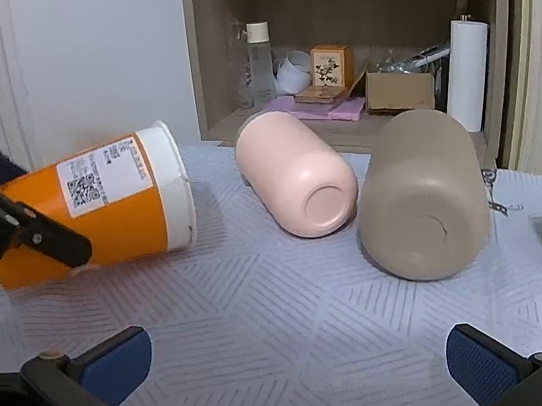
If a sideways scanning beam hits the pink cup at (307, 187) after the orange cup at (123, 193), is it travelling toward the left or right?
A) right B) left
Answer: A) right
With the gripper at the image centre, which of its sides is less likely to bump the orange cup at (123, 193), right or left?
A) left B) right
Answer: B) right
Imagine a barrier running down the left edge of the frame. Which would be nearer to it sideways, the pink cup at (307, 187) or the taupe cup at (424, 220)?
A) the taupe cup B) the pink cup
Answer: B) the pink cup
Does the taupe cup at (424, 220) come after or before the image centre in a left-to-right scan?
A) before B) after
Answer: B) after
